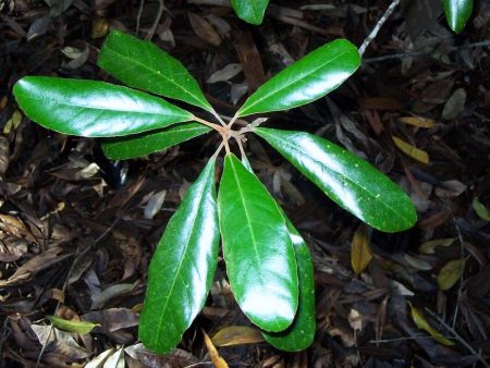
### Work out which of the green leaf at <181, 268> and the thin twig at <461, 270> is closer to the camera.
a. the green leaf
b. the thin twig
a

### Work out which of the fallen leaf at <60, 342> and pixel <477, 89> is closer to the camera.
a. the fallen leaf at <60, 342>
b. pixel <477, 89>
a

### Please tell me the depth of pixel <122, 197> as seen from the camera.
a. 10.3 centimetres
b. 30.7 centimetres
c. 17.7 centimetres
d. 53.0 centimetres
d

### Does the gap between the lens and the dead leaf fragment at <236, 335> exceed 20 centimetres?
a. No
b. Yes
b

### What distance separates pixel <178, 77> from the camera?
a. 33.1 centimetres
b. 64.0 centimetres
a

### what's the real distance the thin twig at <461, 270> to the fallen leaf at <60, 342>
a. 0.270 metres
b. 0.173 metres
a

